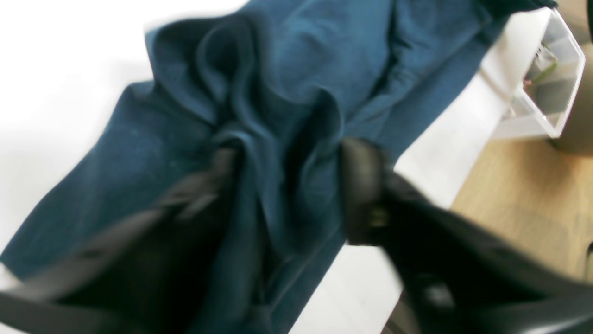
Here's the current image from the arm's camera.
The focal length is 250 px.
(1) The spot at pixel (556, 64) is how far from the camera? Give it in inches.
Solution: Estimated at 38.1 in.
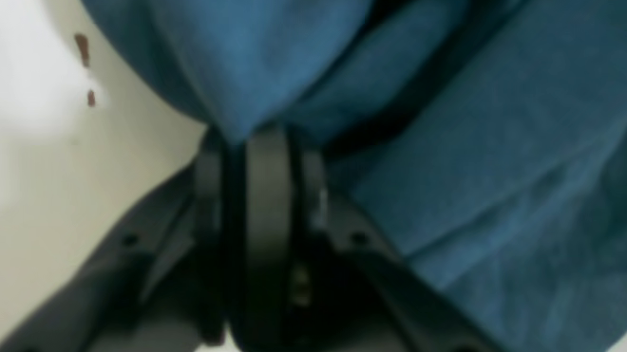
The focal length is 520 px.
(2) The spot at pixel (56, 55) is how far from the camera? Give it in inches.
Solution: Estimated at 6.1 in.
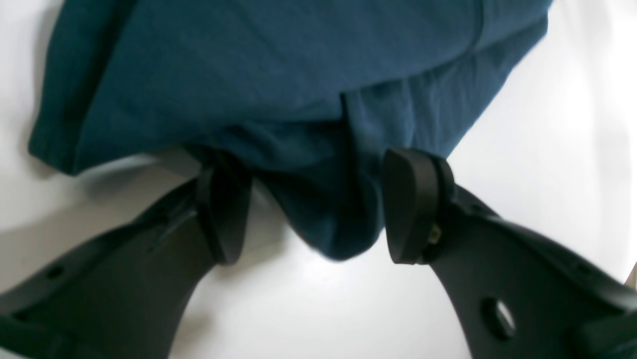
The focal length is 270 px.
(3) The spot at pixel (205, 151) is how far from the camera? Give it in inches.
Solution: Estimated at 3.9 in.
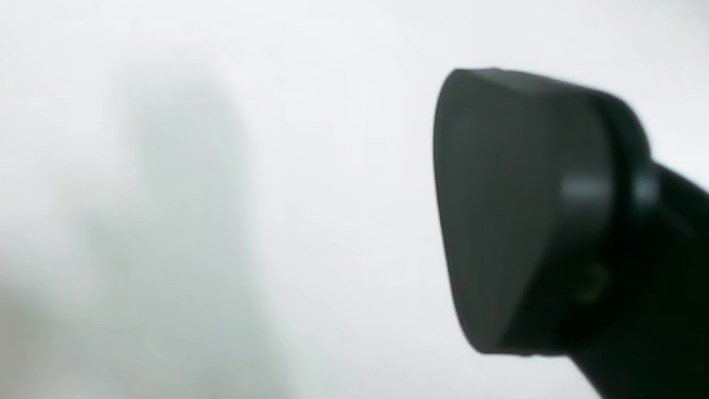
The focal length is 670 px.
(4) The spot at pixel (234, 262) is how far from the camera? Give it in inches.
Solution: Estimated at 7.4 in.
